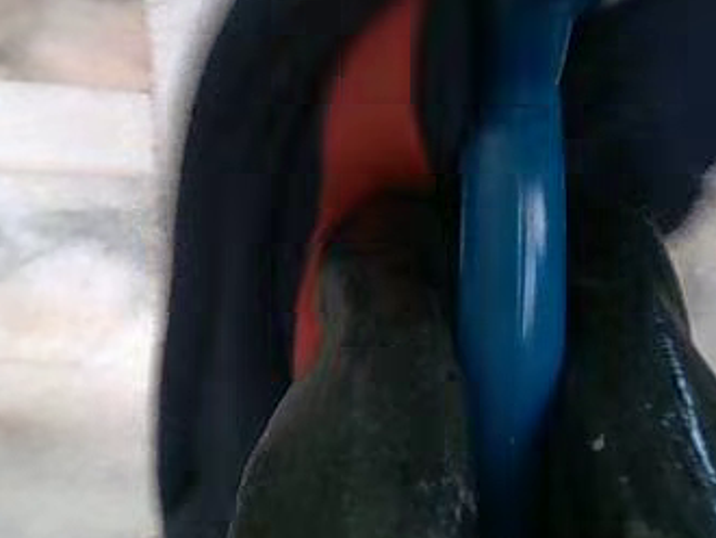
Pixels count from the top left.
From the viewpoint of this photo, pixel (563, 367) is 0.07 m away.
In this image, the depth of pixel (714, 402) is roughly 0.06 m.
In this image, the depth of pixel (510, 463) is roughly 0.07 m.
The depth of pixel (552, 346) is 0.07 m.
